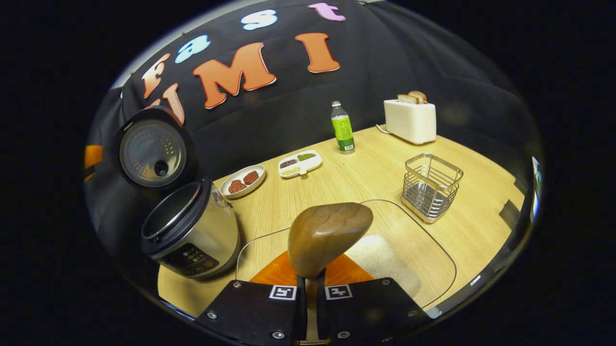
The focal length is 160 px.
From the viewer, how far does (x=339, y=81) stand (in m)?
0.60

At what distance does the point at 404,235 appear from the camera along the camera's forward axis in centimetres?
21.0

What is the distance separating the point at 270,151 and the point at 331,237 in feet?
2.42

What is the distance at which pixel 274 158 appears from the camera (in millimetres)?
726

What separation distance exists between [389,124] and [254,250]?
0.69m

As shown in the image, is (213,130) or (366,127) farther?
(366,127)

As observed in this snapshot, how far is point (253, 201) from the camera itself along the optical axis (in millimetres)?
452

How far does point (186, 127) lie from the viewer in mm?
575

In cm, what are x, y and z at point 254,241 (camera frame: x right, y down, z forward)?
(-12.3, 16.9, 30.2)

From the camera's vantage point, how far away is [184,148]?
0.25 metres

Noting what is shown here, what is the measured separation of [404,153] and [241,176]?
0.64 m

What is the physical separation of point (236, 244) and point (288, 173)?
1.043ft

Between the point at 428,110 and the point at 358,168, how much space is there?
35.4cm

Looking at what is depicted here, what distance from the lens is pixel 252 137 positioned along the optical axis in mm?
688

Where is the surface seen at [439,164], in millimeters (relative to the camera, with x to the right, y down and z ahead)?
(374, -39, 321)

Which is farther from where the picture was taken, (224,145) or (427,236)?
(224,145)

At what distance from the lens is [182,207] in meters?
0.18

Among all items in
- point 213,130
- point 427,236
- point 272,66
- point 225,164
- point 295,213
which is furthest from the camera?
point 225,164

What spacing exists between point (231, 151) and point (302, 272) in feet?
2.53

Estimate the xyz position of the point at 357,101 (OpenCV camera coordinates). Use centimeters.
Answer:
(24.9, -43.8, 66.9)

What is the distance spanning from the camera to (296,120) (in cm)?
68.5

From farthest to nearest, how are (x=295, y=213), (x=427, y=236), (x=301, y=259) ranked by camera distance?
(x=295, y=213) > (x=427, y=236) > (x=301, y=259)

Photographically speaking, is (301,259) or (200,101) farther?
(200,101)
